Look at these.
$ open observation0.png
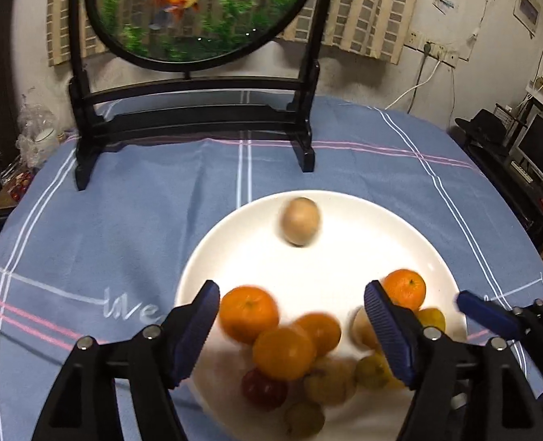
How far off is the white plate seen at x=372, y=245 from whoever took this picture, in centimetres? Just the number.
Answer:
24.7
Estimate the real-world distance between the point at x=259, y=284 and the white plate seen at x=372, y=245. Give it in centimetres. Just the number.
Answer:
12.6
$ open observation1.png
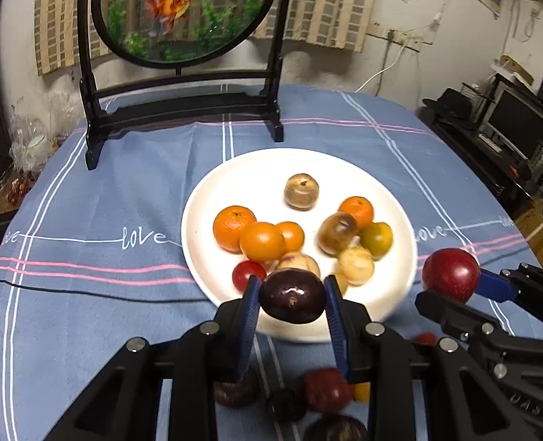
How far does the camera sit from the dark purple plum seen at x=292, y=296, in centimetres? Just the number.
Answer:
10.2
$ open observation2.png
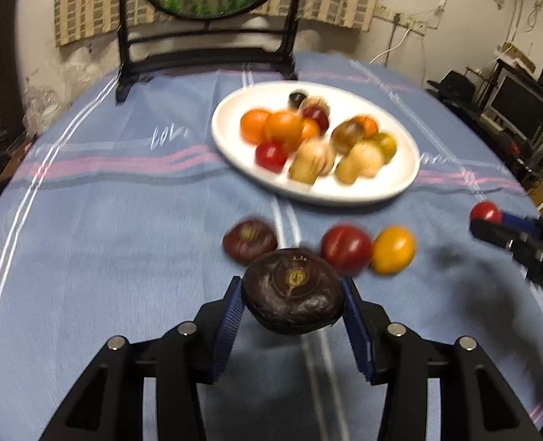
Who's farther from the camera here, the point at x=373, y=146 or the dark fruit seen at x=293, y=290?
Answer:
point at x=373, y=146
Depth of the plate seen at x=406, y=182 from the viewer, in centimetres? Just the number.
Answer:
22.3
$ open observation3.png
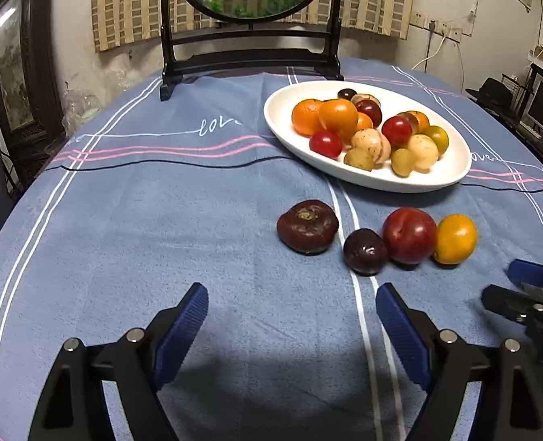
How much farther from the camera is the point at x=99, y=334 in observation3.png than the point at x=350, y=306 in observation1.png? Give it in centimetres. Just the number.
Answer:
3.3
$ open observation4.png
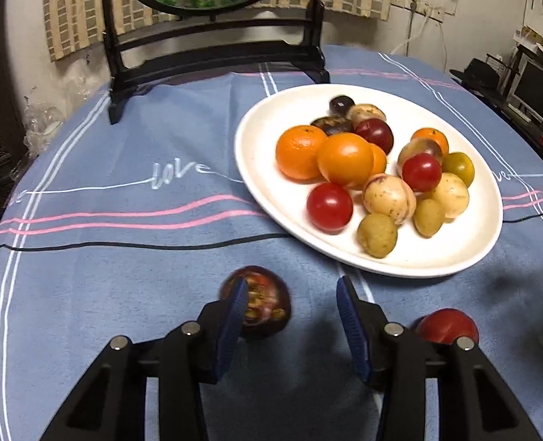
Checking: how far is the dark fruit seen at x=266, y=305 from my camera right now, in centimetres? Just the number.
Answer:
12.2
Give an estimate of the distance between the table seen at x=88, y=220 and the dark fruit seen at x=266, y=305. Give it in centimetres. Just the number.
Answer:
17.3
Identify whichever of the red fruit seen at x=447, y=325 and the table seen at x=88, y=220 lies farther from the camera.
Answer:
table
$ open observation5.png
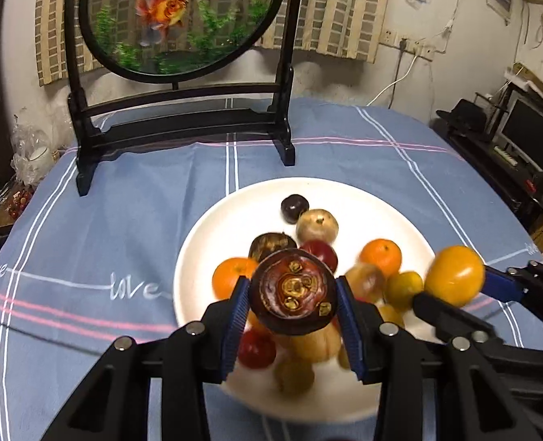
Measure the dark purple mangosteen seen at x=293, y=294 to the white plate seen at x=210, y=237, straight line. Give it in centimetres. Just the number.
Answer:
15.4
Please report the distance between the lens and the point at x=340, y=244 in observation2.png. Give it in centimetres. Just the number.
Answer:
17.2
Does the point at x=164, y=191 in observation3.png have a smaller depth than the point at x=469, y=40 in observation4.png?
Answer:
yes
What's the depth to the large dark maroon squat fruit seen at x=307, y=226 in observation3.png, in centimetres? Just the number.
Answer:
16.4
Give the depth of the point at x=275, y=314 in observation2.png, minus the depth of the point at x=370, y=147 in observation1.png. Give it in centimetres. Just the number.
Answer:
-31.7
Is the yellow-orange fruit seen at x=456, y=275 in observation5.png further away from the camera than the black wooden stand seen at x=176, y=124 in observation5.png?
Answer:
no
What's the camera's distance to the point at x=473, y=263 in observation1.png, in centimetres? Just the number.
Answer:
10.9
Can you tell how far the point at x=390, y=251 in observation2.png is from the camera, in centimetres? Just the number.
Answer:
17.7
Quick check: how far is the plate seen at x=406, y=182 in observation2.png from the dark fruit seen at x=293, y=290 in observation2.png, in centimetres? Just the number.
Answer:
18.6
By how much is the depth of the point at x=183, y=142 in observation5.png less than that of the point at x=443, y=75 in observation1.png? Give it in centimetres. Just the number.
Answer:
58.0
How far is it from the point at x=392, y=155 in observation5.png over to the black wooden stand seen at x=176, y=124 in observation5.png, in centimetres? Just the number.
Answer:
37.4
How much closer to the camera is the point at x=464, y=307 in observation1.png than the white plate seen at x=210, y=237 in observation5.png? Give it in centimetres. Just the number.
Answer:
14.4
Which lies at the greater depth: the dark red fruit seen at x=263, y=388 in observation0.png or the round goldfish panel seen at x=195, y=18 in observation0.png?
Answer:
round goldfish panel
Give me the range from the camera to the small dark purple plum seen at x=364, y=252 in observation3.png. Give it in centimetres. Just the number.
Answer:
15.0
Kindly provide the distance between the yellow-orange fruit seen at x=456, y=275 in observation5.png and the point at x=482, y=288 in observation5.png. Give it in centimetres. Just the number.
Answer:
3.7
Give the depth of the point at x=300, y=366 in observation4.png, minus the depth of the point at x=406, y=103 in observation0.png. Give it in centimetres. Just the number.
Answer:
-81.5
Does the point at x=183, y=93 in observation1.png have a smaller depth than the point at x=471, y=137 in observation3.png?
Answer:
no
